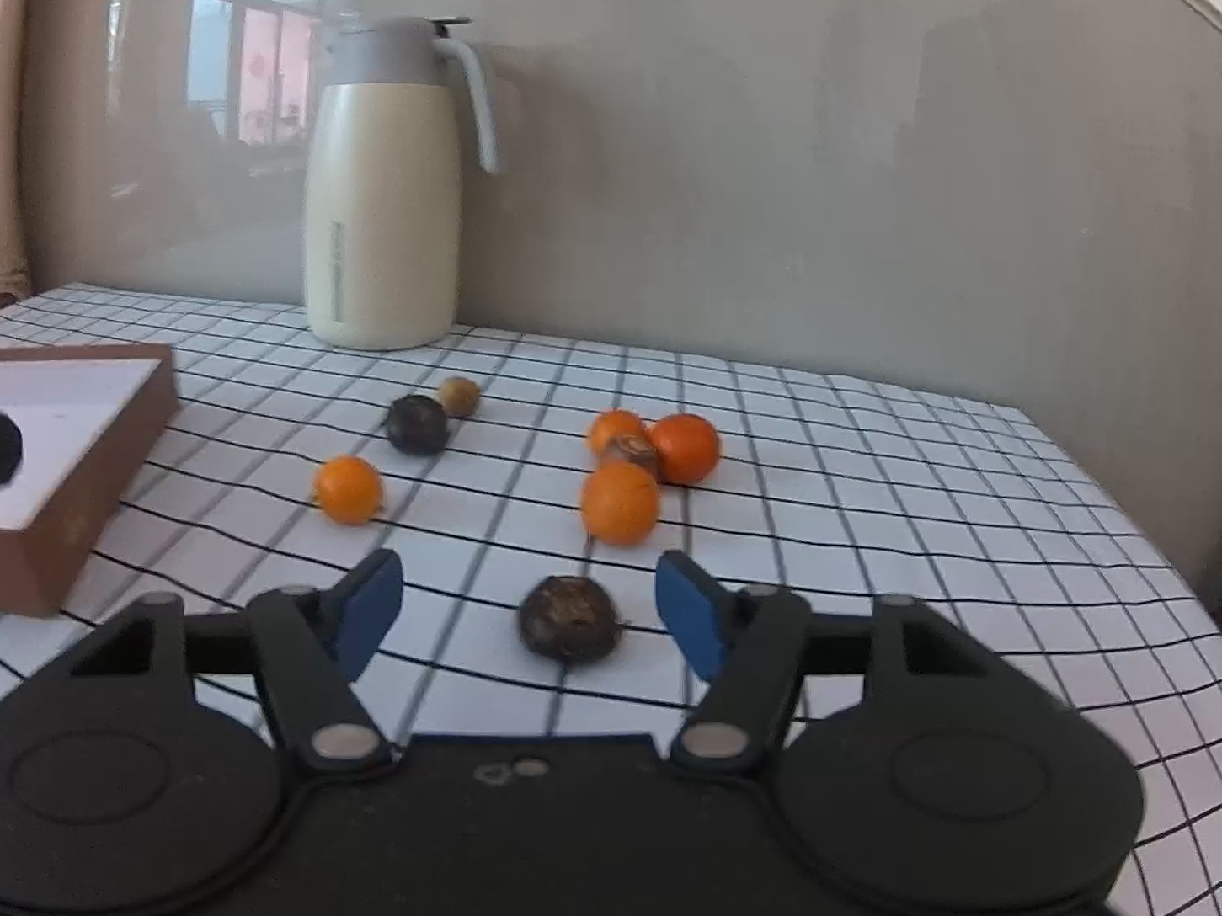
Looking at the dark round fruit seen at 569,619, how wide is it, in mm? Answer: 38mm
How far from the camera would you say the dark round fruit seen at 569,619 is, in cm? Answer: 22.2cm
